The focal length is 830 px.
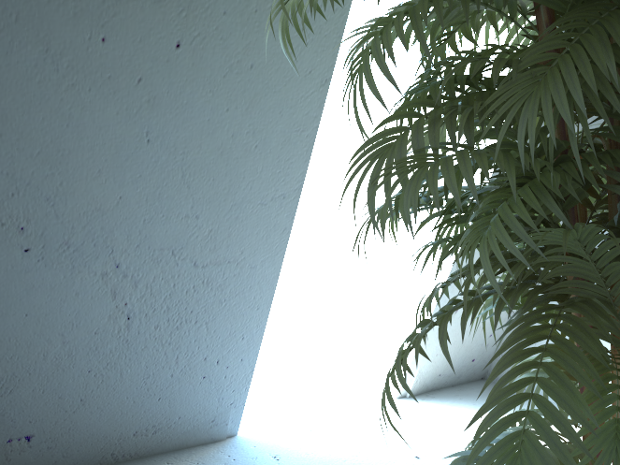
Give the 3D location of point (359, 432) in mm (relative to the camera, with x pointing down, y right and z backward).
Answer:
(701, 174, -2901)

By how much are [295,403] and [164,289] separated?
1066 mm

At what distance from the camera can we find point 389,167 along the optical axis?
3.28 ft

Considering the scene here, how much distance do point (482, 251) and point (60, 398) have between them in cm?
178

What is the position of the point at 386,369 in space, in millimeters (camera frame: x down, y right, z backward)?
(545, 307, -3298)

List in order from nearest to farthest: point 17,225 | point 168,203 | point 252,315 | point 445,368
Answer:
point 17,225 < point 168,203 < point 252,315 < point 445,368

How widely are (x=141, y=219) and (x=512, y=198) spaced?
4.27 ft

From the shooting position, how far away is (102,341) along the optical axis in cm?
238

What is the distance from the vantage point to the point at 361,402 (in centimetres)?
323

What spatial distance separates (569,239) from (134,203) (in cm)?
132

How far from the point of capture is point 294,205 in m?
2.33

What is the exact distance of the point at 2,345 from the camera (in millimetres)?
2242

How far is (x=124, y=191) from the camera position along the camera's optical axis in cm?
207

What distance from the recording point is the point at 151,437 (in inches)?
109

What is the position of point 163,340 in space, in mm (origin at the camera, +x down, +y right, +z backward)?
(316, -430, -2480)

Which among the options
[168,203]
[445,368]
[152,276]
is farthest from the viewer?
[445,368]

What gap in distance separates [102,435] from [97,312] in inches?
21.9

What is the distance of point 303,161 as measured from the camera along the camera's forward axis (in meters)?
2.23

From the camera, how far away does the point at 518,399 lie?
39.6 inches

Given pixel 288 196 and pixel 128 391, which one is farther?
pixel 128 391

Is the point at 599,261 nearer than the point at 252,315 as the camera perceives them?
Yes

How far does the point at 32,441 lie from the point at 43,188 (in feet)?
3.11

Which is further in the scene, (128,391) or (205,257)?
(128,391)
